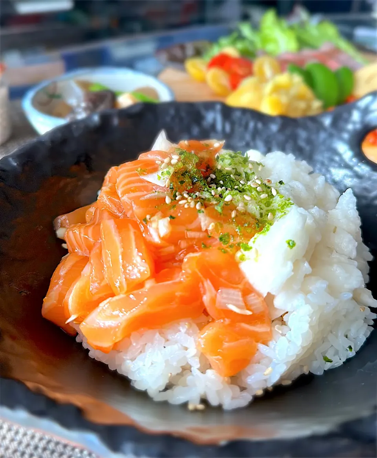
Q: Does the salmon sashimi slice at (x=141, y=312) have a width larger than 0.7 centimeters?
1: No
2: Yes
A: 2
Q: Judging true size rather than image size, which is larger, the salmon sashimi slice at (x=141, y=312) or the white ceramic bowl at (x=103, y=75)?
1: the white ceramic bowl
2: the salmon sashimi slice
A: 1
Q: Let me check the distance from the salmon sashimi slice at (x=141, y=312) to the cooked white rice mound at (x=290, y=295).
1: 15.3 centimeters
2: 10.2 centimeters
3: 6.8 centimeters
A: 3
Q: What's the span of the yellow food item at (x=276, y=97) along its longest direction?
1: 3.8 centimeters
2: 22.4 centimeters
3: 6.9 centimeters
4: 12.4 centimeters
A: 3
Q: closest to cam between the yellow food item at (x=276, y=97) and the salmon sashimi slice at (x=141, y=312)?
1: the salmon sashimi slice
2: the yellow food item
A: 1
